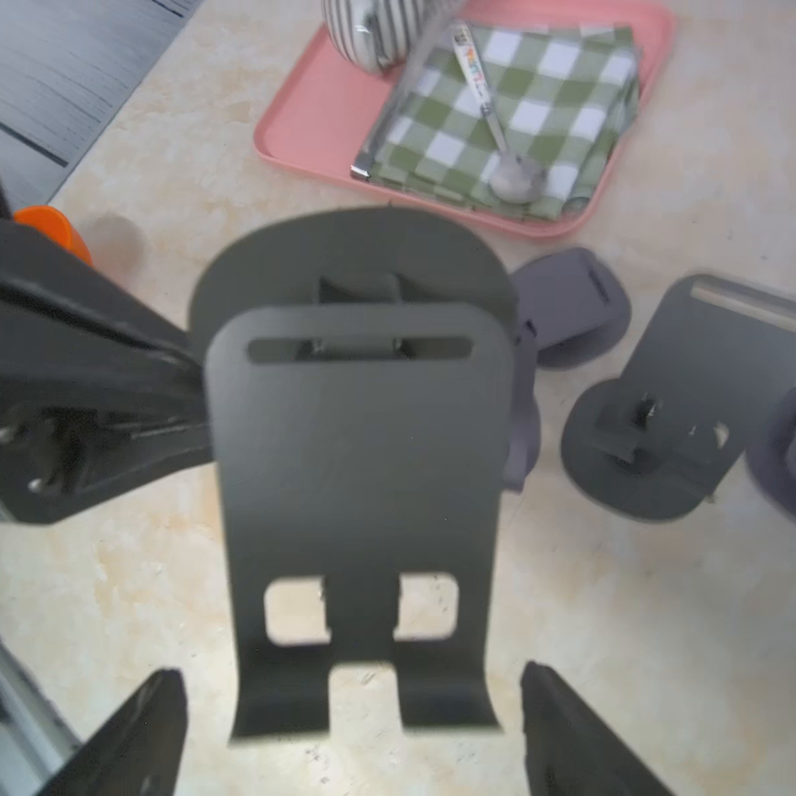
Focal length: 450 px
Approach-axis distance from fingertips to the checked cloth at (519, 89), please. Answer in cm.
35.2
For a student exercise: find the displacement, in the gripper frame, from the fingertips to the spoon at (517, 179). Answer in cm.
11.3 right; 9.1 up; 29.6 forward
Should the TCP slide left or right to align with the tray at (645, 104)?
right
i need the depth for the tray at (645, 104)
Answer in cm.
32.7
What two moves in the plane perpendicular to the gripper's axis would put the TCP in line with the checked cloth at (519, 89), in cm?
12.3 right; 14.9 up
